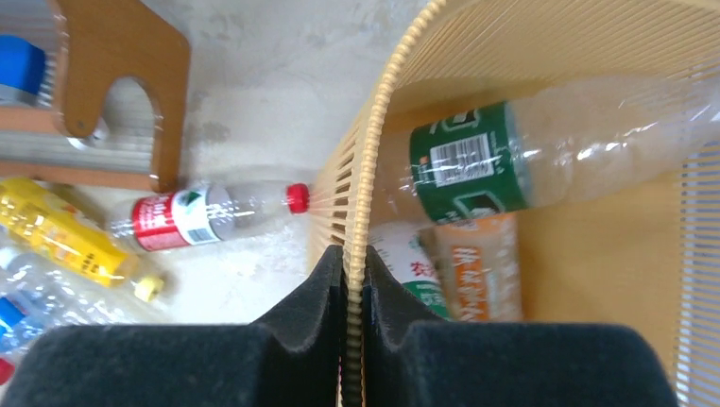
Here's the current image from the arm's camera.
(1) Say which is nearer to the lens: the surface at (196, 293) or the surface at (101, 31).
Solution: the surface at (101, 31)
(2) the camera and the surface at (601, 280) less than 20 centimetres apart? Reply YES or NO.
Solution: NO
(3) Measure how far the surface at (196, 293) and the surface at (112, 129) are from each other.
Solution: 23.1 centimetres
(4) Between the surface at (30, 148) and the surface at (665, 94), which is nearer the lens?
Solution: the surface at (665, 94)
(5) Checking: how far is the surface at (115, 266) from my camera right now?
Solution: 45.6 centimetres
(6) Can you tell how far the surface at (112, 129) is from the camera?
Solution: 50.6 centimetres
